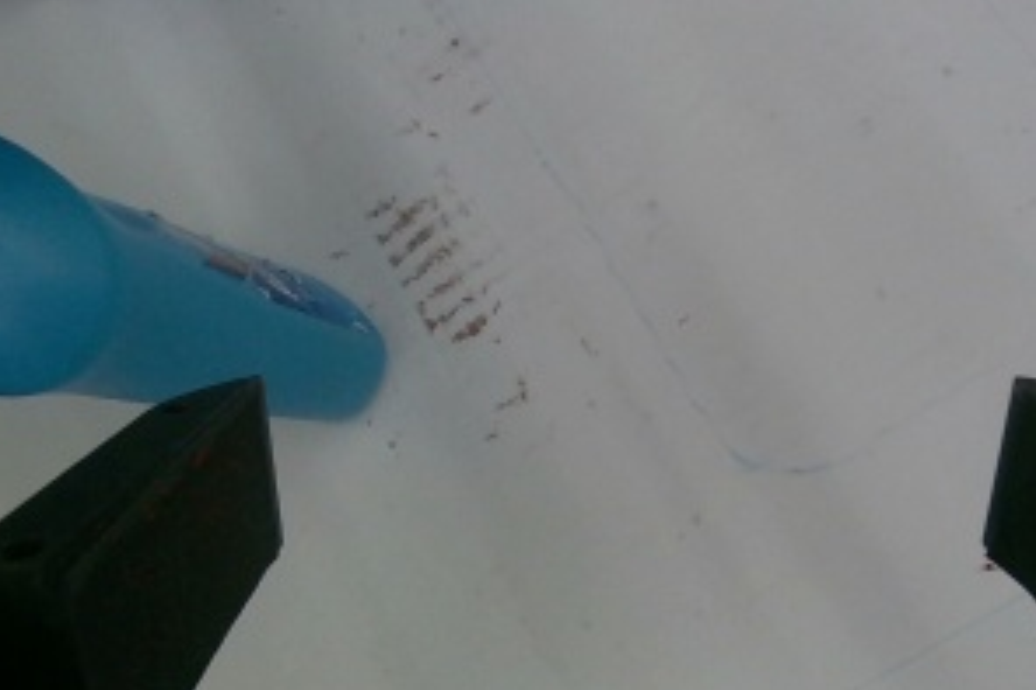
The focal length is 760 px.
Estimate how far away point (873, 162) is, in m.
0.29
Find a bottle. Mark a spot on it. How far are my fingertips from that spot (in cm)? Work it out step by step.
Where the fingertips would meet: pixel (619, 404), depth ≈ 11.2 cm
Bottle: pixel (33, 288), depth ≈ 15.0 cm
Forward = object depth - fingertip depth = 15.0 - 11.2 = 3.8 cm
Right of the fingertips ≈ -11.4 cm
Down from the fingertips ≈ -2.1 cm
Straight-line distance = sqrt(forward^2 + right^2 + down^2) = sqrt(3.8^2 + (-11.4)^2 + (-2.1)^2) = 12.2 cm
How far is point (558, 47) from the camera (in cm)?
31.9
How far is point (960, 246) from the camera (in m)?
0.28
